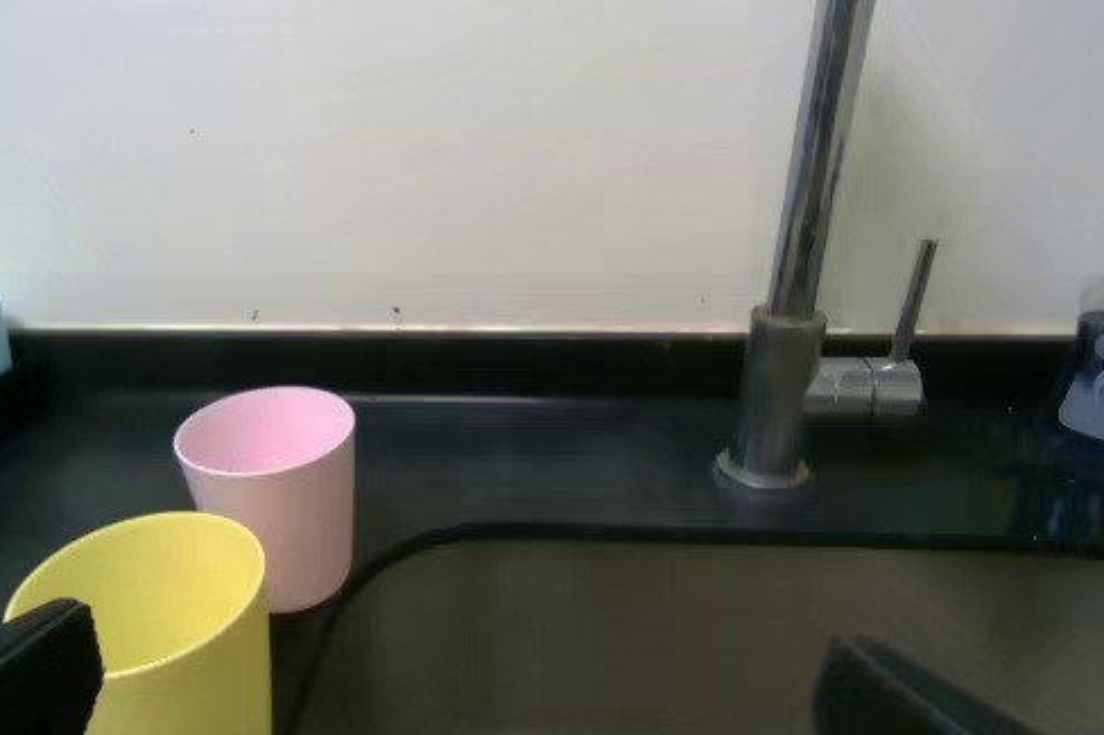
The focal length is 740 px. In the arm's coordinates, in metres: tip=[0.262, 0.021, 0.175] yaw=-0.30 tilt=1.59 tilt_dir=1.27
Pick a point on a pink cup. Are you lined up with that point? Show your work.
Pink cup: at (272, 491)
Spot straight below the gripper: below the image
Gap right in the image ≈ -0.083 m
Gap up in the image ≈ 0.170 m
Image right, in the arm's axes = (cos(yaw), sin(yaw)) = (cos(-0.30), sin(-0.30)) = (0.955, -0.296)
Image up, in the arm's axes = (-sin(yaw), cos(yaw)) = (0.296, 0.955)
Move = gap right × image right + gap up × image up = -0.083 × (0.955, -0.296) + 0.170 × (0.296, 0.955) = (-0.029, 0.187) m
New position = tip + move = (0.262, 0.021) + (-0.029, 0.187) = (0.233, 0.208) m
Length of the move = √((-0.029)² + 0.187²) = 0.189 m
Lined up (within 0.02 m)? 0.189 ≥ 0.02, so no
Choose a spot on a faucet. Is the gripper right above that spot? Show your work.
Faucet: at (799, 252)
Spot straight below the gripper: below the image
Gap right in the image ≈ 0.161 m
Gap up in the image ≈ 0.283 m
Image right, in the arm's axes = (cos(yaw), sin(yaw)) = (cos(-0.30), sin(-0.30)) = (0.955, -0.296)
Image up, in the arm's axes = (-sin(yaw), cos(yaw)) = (0.296, 0.955)
Move = gap right × image right + gap up × image up = 0.161 × (0.955, -0.296) + 0.283 × (0.296, 0.955) = (0.238, 0.223) m
New position = tip + move = (0.262, 0.021) + (0.238, 0.223) = (0.500, 0.244) m
Length of the move = √(0.238² + 0.223²) = 0.326 m
Lined up (within 0.02 m)? 0.326 ≥ 0.02, so no
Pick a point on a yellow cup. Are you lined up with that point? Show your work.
Yellow cup: at (154, 638)
Spot straight below the gripper: below the image
Gap right in the image ≈ -0.118 m
Gap up in the image ≈ 0.118 m
Image right, in the arm's axes = (cos(yaw), sin(yaw)) = (cos(-0.30), sin(-0.30)) = (0.955, -0.296)
Image up, in the arm's axes = (-sin(yaw), cos(yaw)) = (0.296, 0.955)
Move = gap right × image right + gap up × image up = -0.118 × (0.955, -0.296) + 0.118 × (0.296, 0.955) = (-0.078, 0.148) m
New position = tip + move = (0.262, 0.021) + (-0.078, 0.148) = (0.184, 0.169) m
Length of the move = √((-0.078)² + 0.148²) = 0.167 m
Lined up (within 0.02 m)? 0.167 ≥ 0.02, so no
